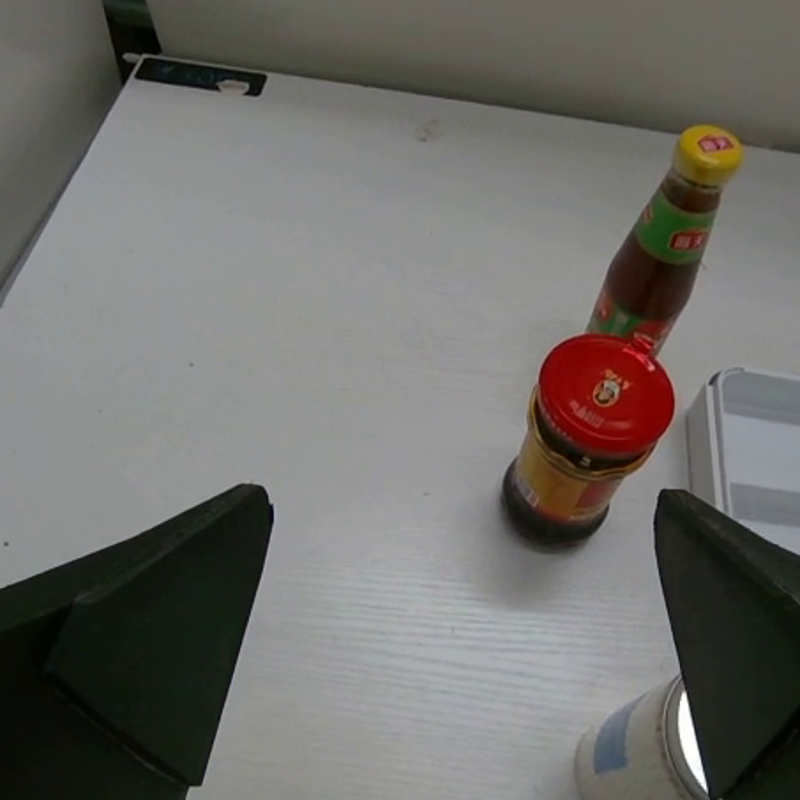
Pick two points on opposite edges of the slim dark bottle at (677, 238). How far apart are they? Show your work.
Real size ≈ 3.9 cm
Edge pixels: (637, 223), (703, 248)
Size in the image = √((703 − 637)² + (248 − 223)²) = 71 px
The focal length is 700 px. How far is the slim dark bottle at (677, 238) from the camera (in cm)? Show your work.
Distance = focal length × real size / size in the image = 700 × 3.9 / 71 = 38.5 cm
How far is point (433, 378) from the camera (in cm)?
48.0
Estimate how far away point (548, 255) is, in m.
0.553
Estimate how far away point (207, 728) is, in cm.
12.0
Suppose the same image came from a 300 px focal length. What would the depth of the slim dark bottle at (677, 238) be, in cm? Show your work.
Distance = focal length × real size / size in the image = 300 × 3.9 / 71 = 16.5 cm
